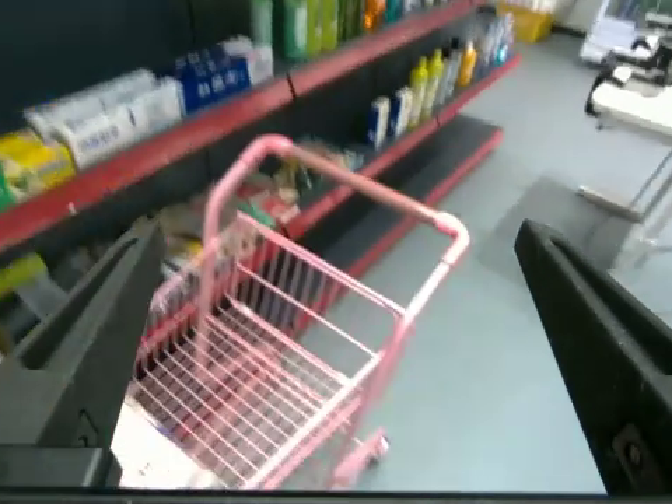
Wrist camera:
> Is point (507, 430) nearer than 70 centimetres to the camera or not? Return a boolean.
false
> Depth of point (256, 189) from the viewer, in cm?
129.5 centimetres
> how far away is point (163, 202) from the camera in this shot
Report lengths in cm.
117.0 centimetres
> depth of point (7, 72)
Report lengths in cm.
79.4 centimetres
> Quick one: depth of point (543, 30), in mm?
3417 millimetres
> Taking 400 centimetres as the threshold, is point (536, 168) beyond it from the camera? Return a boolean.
false
